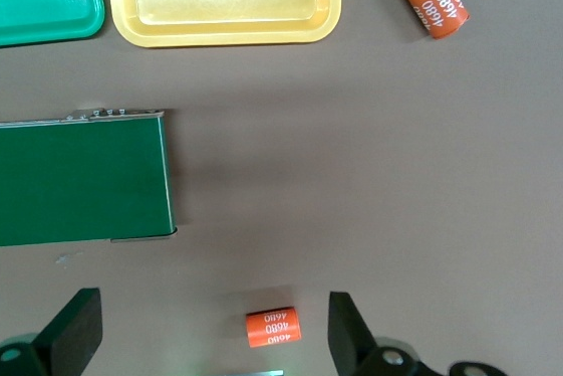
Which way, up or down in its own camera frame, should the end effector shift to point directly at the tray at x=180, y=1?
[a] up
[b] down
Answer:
[a]
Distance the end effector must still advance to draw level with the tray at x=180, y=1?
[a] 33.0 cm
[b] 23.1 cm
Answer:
[a]
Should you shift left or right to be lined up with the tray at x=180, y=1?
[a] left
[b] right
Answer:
[a]
